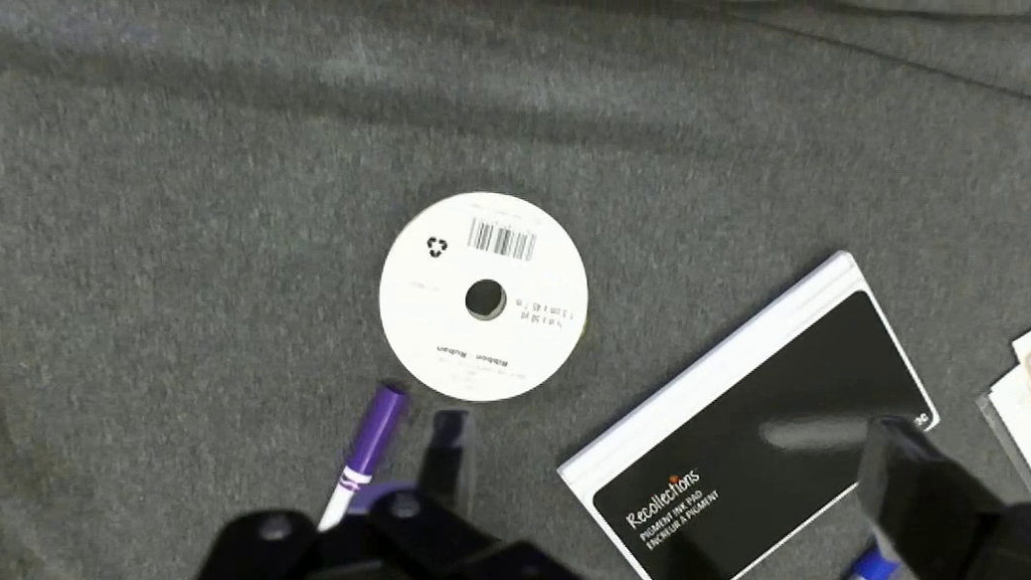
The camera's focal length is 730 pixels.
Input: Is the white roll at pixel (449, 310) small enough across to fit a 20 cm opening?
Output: Yes.
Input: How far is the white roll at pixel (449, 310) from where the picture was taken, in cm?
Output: Depth: 35.1 cm.
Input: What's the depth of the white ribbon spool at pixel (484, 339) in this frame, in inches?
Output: Somewhere near 14.1 in.
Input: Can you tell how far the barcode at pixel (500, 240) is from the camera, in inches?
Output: Maybe 13.6 in.
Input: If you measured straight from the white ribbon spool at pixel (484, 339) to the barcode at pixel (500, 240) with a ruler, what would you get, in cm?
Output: Just about 4.9 cm.
